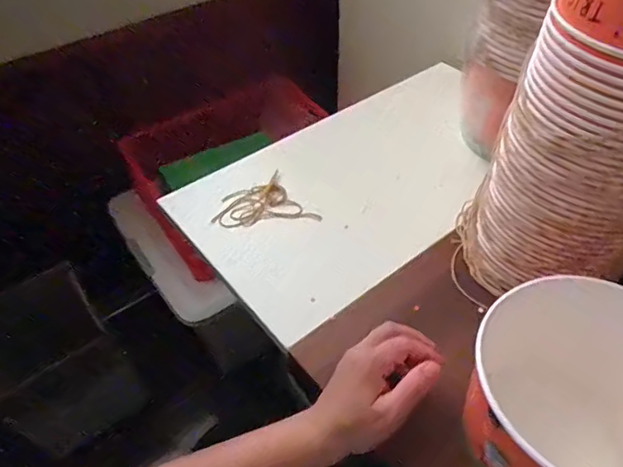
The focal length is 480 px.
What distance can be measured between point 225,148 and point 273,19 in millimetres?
301

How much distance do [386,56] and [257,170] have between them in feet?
2.703

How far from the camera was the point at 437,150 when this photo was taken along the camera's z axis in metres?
0.687

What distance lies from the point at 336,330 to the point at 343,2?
960 millimetres

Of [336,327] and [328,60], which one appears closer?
[336,327]

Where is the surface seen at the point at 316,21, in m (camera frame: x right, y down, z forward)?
(0.011, -0.520, 1.174)

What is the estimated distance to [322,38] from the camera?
121.6 cm

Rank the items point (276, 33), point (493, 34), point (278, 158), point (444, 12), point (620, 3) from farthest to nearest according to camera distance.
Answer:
point (444, 12), point (276, 33), point (278, 158), point (493, 34), point (620, 3)

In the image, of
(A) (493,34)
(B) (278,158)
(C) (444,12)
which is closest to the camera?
(A) (493,34)

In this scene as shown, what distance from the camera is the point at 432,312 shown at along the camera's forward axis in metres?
0.521

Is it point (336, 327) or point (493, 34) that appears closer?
point (336, 327)

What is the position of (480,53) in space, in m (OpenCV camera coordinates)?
(0.216, -0.231, 0.614)

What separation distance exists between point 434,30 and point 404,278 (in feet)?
3.224

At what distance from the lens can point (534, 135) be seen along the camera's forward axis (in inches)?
16.60

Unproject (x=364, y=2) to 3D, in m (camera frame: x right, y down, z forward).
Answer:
(0.135, -0.585, 1.217)

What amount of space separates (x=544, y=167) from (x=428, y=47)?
3.285 feet

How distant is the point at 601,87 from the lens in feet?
1.187

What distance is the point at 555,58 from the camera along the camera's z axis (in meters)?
0.391

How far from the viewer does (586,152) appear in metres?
0.393

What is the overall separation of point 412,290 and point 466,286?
0.063m

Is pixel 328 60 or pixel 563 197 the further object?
pixel 328 60

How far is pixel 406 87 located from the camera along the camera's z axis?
2.667 ft

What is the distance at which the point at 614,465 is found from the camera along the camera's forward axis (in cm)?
36.1
